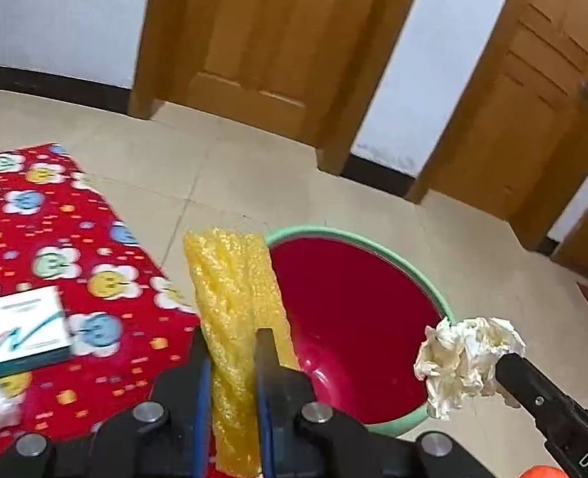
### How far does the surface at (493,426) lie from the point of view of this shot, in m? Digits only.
0.983

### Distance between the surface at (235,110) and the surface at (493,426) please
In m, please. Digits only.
1.674

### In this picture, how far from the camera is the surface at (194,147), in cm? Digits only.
151.2

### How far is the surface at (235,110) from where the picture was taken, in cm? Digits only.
174.9

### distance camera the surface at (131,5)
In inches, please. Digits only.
48.5

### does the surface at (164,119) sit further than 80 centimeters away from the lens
Yes.

